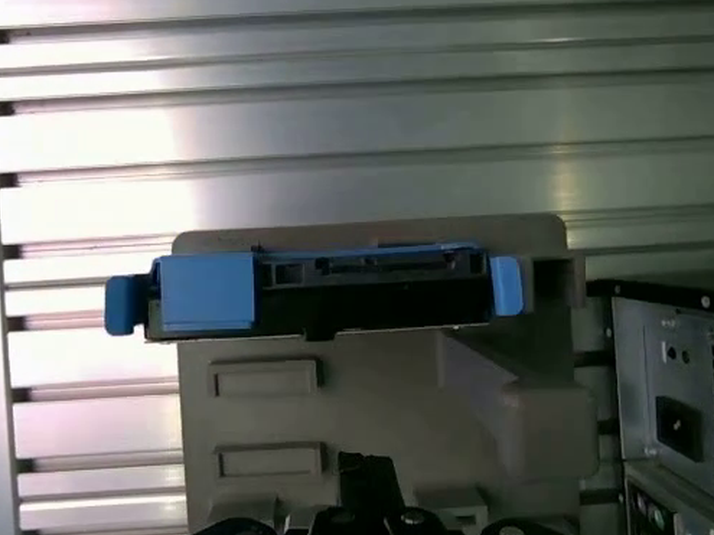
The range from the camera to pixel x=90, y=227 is 308 mm.
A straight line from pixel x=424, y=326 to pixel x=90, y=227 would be 223 mm long.
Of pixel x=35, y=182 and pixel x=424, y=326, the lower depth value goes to pixel x=424, y=326.
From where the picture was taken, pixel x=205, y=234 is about 310 mm away.
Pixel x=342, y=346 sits 312 mm from the camera.
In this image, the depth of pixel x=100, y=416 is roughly 312 mm.
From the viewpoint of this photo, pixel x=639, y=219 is 331 mm away.
